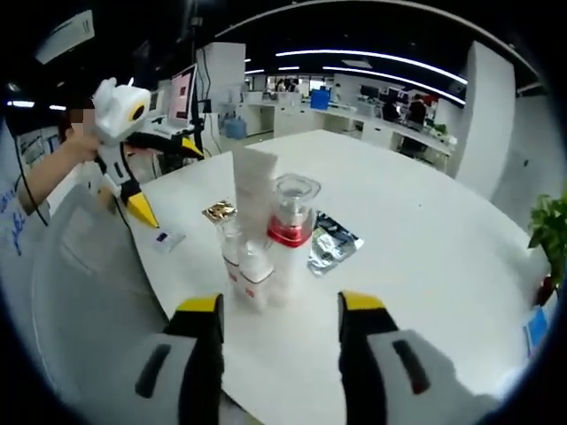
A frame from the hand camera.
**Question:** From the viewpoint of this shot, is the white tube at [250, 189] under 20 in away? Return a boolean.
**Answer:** true

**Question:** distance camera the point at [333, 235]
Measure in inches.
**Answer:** Roughly 13.0 in.

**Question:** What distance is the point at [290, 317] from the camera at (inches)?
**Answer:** 8.3 in.

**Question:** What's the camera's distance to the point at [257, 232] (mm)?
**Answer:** Close to 172 mm.

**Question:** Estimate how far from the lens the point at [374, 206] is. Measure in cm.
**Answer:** 41.9 cm from the camera.

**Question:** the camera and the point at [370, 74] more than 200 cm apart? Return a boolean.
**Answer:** true

